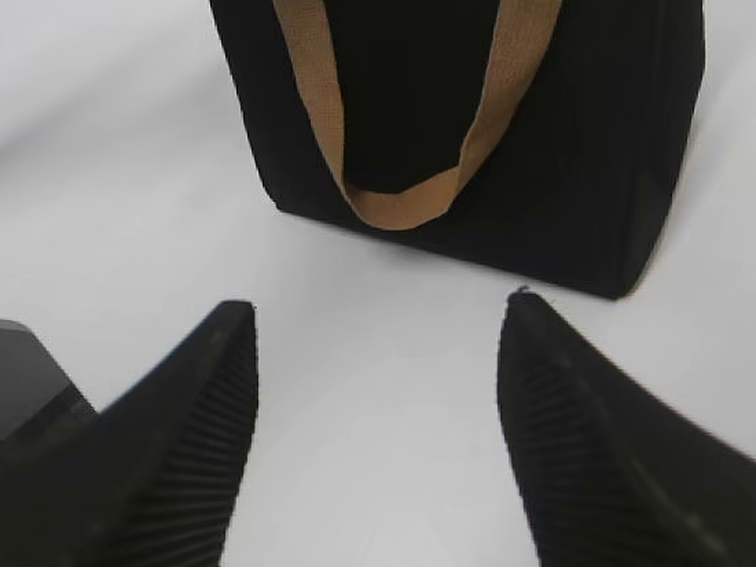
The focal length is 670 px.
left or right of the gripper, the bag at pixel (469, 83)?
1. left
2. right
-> 2.
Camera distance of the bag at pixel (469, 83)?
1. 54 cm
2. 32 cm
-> 2.
